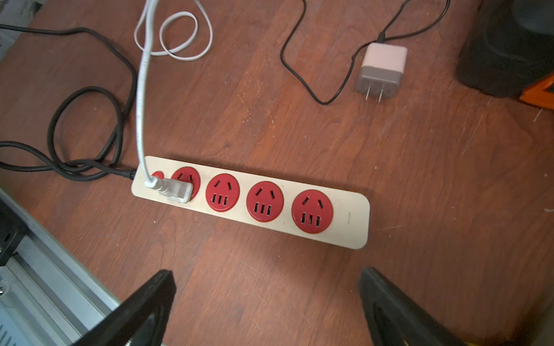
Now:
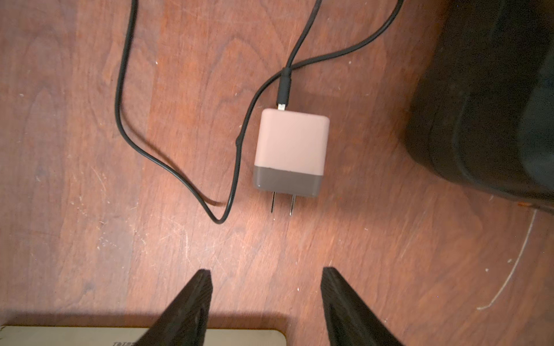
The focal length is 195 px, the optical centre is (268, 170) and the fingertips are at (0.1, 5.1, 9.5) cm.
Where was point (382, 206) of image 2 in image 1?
[443, 117]
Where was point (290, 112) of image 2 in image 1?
[384, 44]
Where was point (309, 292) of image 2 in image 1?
[384, 171]
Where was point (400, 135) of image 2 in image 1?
[453, 75]
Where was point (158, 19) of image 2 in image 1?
[312, 20]
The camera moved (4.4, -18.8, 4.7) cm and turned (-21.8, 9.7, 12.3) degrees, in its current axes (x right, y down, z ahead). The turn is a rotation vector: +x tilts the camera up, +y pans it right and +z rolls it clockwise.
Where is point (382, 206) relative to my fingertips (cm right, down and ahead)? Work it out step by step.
Same point in image 1: (443, 117)
Lens distortion: small
With the camera's turn undone = (443, 117) rotated by (21.8, -9.7, -12.3) degrees = (398, -1)
Shift in y = -1 - 206 = -207 px
Pixels from centre = -1 - 170 = -171 px
Depth = (focal length · move down - pixels from centre · move ahead) / shift = (195 · (-18.8) - (-171) · 4.7) / (-207) = (-3666 - (-803.7)) / (-207) = -2862.3 / (-207) = 13.8 cm
Right of the camera ≈ 8.1 cm
Down from the camera ≈ 2.4 cm
Offset = (right, down, depth) - fingertips = (8.1, 2.4, 13.8) - (0.1, 5.1, 9.5) = (8.0, -2.7, 4.3) cm
Between the fingers? no
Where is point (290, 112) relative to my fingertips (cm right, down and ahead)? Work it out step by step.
Same point in image 1: (384, 44)
Lens distortion: small
With the camera's turn undone = (384, 44) rotated by (21.8, -9.7, -12.3) degrees = (336, -114)
Shift in y = -114 - 112 = -226 px
Pixels from centre = -114 - 170 = -284 px
Depth = (focal length · move down - pixels from centre · move ahead) / shift = (195 · (-18.8) - (-284) · 4.7) / (-226) = (-3666 - (-1334.8)) / (-226) = -2331.2 / (-226) = 10.3 cm
Right of the camera ≈ 1.2 cm
Down from the camera ≈ -2.9 cm
Offset = (right, down, depth) - fingertips = (1.2, -2.9, 10.3) - (0.1, 5.1, 9.5) = (1.1, -8.0, 0.8) cm
Between the fingers? no
